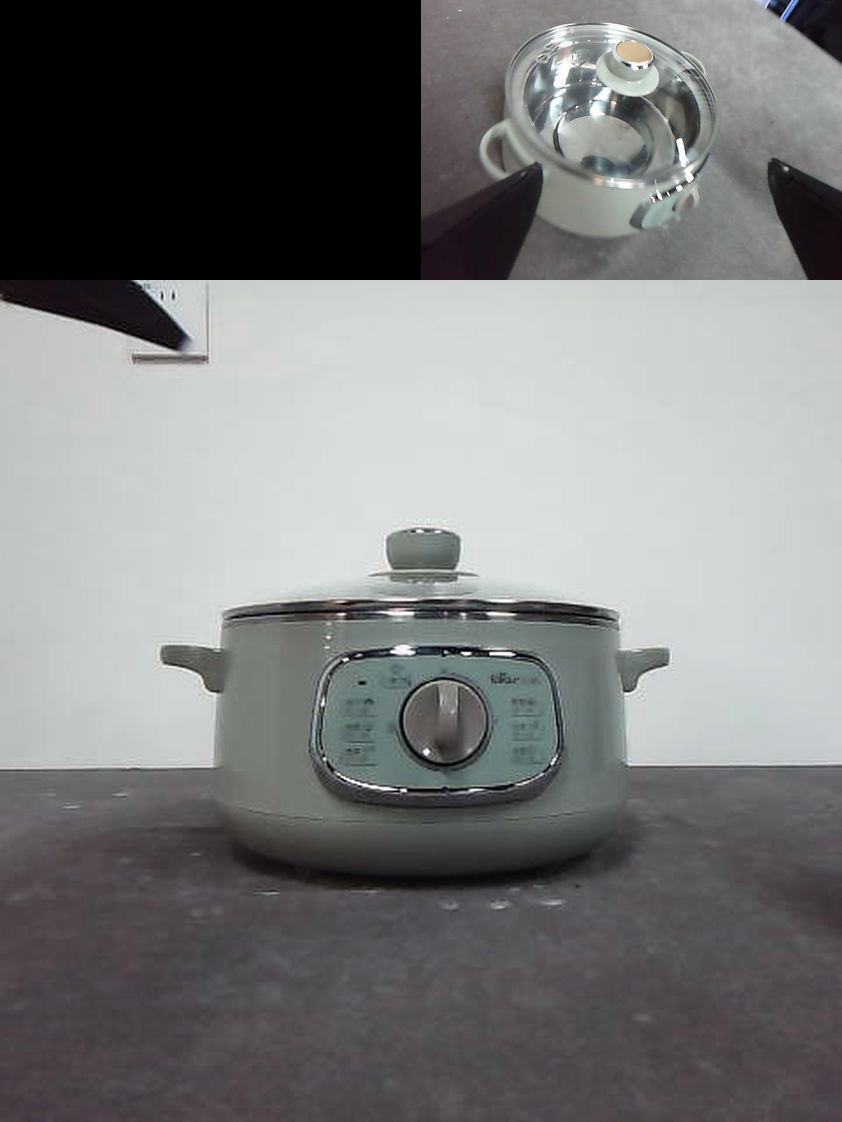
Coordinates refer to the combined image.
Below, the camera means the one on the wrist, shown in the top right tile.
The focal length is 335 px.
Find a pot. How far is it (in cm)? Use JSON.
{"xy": [577, 203], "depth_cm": 32.9}
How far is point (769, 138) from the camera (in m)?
0.606
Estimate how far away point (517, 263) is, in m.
0.362
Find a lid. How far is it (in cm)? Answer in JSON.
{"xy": [562, 81], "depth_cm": 42.7}
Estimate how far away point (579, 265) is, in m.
0.379
